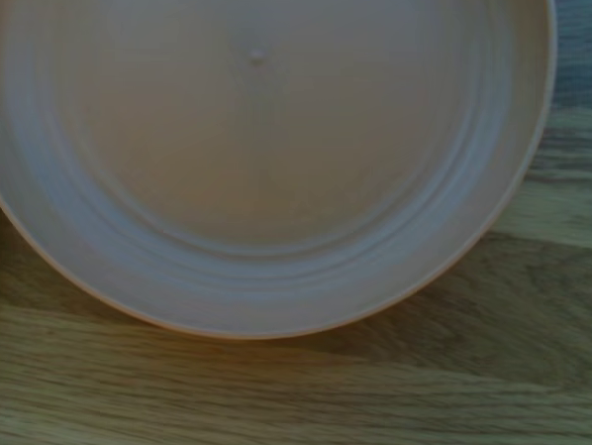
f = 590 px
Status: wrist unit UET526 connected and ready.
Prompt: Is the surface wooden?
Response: Yes, the surface has a visible wood grain.

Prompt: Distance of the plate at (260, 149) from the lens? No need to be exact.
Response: approx. 21 cm

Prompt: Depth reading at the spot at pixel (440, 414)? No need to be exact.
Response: approx. 21 cm

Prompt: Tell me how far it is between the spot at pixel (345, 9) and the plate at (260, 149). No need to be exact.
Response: approx. 6 cm

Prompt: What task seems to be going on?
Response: No clear task can be made out, though the camera may be inspecting or approaching the round dish below it.

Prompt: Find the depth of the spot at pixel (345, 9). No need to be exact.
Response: approx. 22 cm

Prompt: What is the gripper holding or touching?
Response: No gripper is visible in the photo, so nothing can be seen being held or touched.

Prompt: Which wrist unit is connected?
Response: The connected wrist unit is UET526.

